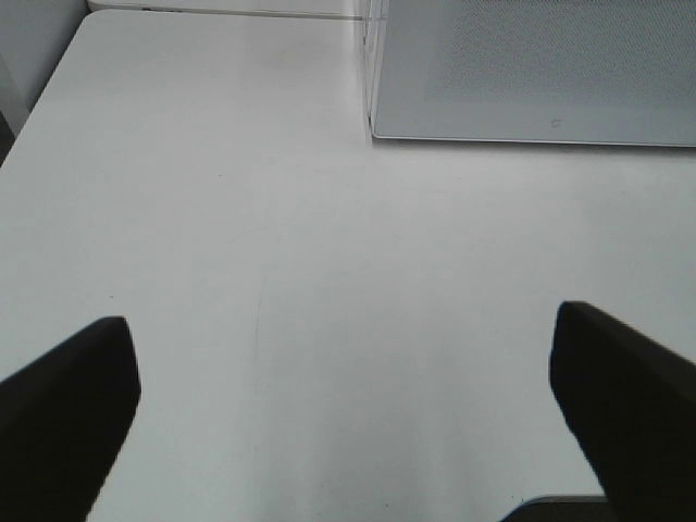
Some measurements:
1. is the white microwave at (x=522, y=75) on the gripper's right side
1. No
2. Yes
2.
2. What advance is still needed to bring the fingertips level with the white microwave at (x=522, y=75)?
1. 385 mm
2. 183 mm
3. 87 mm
1.
